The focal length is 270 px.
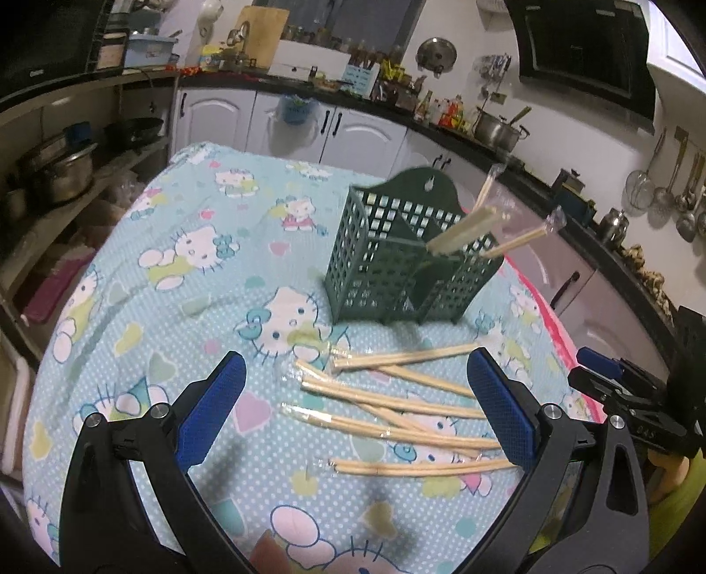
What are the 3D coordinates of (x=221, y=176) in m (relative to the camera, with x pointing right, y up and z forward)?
(-0.253, 0.202, 0.456)

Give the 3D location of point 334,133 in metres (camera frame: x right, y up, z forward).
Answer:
(-0.095, 0.767, 1.265)

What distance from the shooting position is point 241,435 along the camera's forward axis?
0.536 feet

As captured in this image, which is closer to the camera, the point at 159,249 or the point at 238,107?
the point at 159,249

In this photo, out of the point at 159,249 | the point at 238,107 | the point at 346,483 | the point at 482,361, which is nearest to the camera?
the point at 482,361

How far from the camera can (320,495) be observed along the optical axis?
146mm

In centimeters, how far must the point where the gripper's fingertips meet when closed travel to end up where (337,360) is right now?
11.3

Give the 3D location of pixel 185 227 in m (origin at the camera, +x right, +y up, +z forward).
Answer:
(-0.228, 0.073, 0.315)

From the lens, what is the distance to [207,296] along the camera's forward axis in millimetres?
248

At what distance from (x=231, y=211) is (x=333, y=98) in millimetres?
1109

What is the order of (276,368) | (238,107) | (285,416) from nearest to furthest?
(285,416), (276,368), (238,107)

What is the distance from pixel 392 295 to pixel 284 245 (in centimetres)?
16.4

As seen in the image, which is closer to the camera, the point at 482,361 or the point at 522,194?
the point at 482,361

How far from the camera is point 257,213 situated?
0.393 m

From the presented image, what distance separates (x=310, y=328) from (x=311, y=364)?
0.041m

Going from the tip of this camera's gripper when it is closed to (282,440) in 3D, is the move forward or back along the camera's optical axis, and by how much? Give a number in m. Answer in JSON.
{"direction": "forward", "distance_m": 0.040}

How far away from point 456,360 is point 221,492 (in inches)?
10.64

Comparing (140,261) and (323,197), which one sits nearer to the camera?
(140,261)

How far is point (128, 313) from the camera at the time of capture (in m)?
0.195

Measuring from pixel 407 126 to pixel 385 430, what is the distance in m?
1.493

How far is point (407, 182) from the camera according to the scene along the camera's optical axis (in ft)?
0.886

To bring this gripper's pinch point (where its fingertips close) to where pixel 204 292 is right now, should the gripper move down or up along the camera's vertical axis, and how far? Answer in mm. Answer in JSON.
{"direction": "up", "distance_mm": 23}

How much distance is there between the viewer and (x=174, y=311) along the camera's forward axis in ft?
0.721

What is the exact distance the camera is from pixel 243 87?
0.991m

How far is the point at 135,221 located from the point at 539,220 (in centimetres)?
88.4

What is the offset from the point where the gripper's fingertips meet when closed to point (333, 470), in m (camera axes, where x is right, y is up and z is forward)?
(-0.014, -0.104, 0.034)

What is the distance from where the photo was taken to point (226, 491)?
12.7cm
